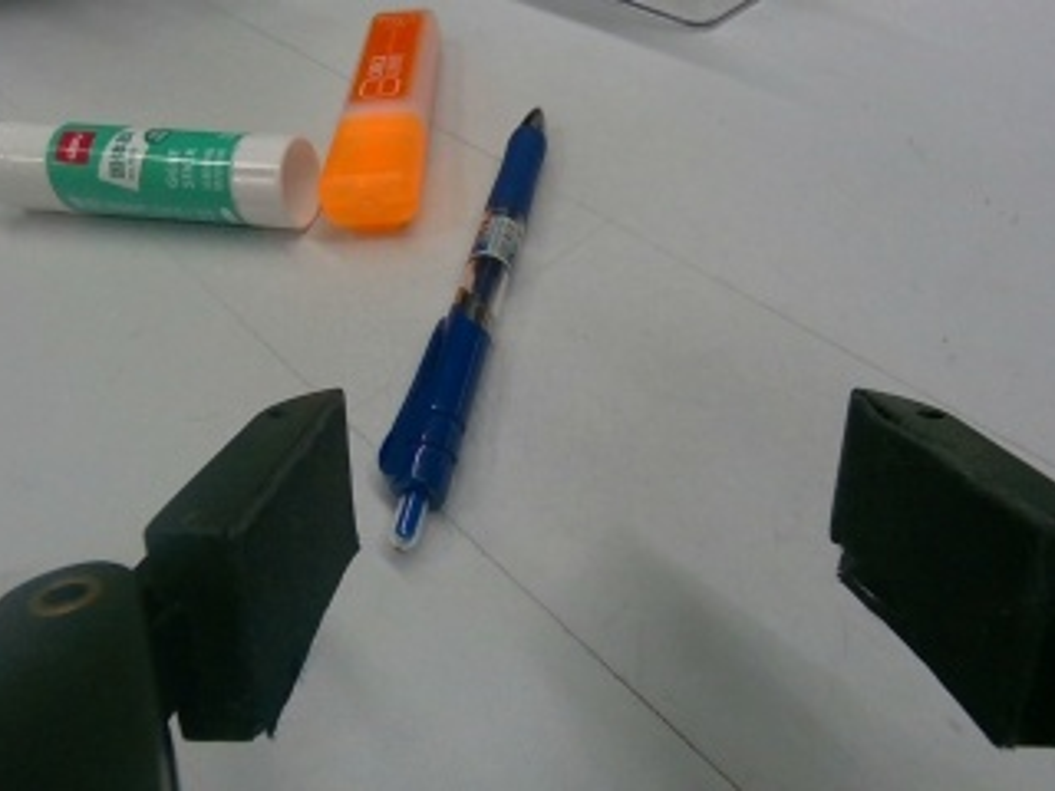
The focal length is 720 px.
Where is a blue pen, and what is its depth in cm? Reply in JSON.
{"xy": [420, 443], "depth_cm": 14.7}
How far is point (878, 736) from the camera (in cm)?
11.9
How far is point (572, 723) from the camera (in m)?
0.12
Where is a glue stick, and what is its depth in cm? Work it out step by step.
Pixel: (90, 169)
Edge pixels: (140, 214), (147, 128)
Size in pixels = √((147 − 140)² + (214 − 128)²) = 86 px
Actual size ≈ 2.3 cm
Depth = focal length × actual size / size in pixels = 720 × 2.3 / 86 = 19.3 cm
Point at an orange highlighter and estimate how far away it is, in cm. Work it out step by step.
Pixel: (374, 173)
Edge pixels: (343, 114), (428, 125)
Size in pixels = √((428 − 343)² + (125 − 114)²) = 86 px
Actual size ≈ 2.5 cm
Depth = focal length × actual size / size in pixels = 720 × 2.5 / 86 = 20.9 cm
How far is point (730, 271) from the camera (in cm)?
18.6
